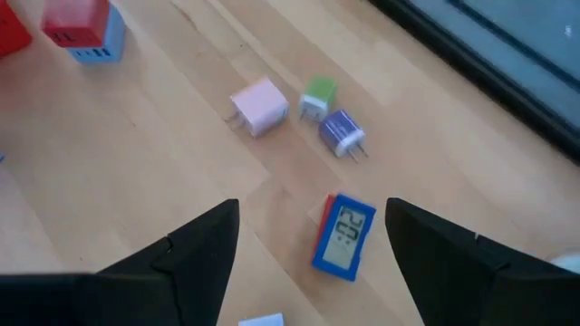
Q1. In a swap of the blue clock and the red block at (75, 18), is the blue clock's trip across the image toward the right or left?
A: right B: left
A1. B

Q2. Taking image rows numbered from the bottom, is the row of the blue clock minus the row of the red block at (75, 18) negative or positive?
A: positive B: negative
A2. B

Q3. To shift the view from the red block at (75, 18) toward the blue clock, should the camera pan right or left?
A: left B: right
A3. B

